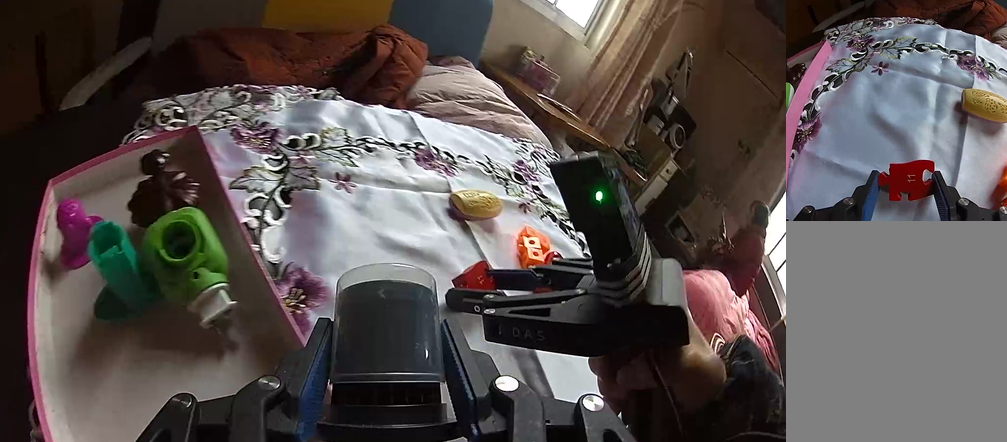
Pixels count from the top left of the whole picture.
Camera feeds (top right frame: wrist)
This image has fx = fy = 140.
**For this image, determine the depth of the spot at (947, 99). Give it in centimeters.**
17.1 centimeters.

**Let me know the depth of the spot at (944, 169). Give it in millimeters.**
About 123 millimeters from the camera.

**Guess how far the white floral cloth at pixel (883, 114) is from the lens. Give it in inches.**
Depth: 6.5 inches.

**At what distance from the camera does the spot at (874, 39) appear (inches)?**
About 11.1 inches from the camera.

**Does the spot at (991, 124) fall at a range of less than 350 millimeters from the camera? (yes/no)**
yes

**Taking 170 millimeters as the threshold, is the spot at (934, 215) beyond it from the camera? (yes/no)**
no

